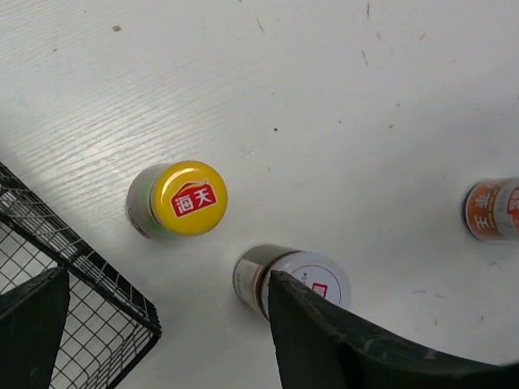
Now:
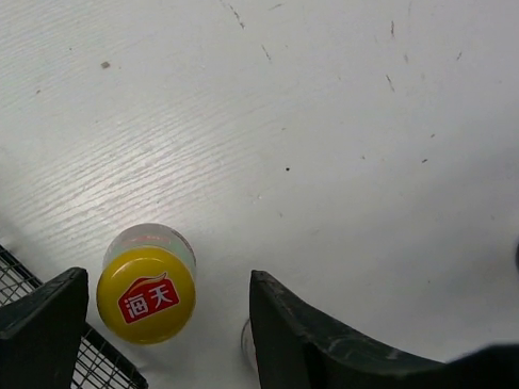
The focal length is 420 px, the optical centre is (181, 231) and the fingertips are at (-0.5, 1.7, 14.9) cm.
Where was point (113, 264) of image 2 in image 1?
[163, 174]
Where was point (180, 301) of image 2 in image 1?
[217, 201]
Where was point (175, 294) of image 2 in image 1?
[213, 196]
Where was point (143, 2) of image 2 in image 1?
out of view
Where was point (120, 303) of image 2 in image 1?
[172, 201]
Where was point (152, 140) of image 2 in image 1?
[158, 98]
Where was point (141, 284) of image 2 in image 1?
[188, 187]
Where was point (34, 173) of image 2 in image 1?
[50, 124]
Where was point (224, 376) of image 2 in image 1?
[219, 308]
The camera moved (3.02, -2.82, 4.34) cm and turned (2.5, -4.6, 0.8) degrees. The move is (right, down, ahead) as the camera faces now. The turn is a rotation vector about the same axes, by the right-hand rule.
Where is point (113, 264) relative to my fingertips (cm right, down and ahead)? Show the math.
In image 1: (163, 174)
Lens distortion: small
Without the rotation = (163, 174) rotated by (-2.5, 4.6, -0.8) degrees = (196, 193)
Disparity in x = 196 − 113 = 83 px
Pixels from centre = 196 − 181 = 15 px
Depth = (focal length × move right − pixels from centre × move ahead) ÷ disparity = (420 × 3.02 − 15 × 4.34) ÷ 83 = (1268.4 − 65.1) ÷ 83 = 1203.3 ÷ 83 = 14.5 cm
Right of the camera = (x − centre x) × depth ÷ focal length = (113 − 181) × 14.5 ÷ 420 = -2.3 cm
Down from the camera = (y − centre y) × depth ÷ focal length = (264 − 231) × 14.5 ÷ 420 = 1.1 cm
Offset = (right, down, depth) − fingertips = (-2.3, 1.1, 14.5) − (-0.5, 1.7, 14.9) = (-1.8, -0.6, -0.4) cm
Is that point where the fingertips would close? yes
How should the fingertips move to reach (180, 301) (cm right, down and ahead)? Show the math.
In image 1: (217, 201)
Lens distortion: small
Without the rotation = (217, 201) rotated by (-2.5, 4.6, -0.8) degrees = (251, 218)
Disparity in y = 218 − 301 = -83 px
Pixels from centre = 218 − 231 = -13 px
Depth = (focal length × move down − pixels from centre × move ahead) ÷ disparity = (420 × (-2.82) − (-13) × 4.34) ÷ (-83) = (-1184.4 − (-56.42)) ÷ (-83) = -1127.98 ÷ (-83) = 13.6 cm
Right of the camera = (x − centre x) × depth ÷ focal length = (180 − 181) × 13.6 ÷ 420 = 0.0 cm
Down from the camera = (y − centre y) × depth ÷ focal length = (301 − 231) × 13.6 ÷ 420 = 2.3 cm
Offset = (right, down, depth) − fingertips = (0.0, 2.3, 13.6) − (-0.5, 1.7, 14.9) = (0.5, 0.6, -1.3) cm
Is that point where the fingertips would close? yes
